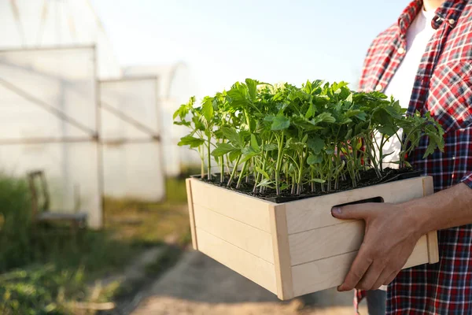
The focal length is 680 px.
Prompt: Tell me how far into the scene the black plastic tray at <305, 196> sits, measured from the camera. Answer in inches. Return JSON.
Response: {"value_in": 43.8}

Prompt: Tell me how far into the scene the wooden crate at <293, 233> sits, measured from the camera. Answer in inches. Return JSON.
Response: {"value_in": 42.8}

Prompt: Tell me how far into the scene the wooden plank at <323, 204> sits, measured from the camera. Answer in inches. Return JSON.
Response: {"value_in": 43.8}

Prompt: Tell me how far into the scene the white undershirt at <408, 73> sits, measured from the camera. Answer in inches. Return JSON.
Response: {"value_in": 57.2}

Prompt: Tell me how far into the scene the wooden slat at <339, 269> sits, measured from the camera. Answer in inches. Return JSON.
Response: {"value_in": 44.8}

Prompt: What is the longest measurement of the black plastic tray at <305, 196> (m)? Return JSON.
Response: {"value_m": 0.405}

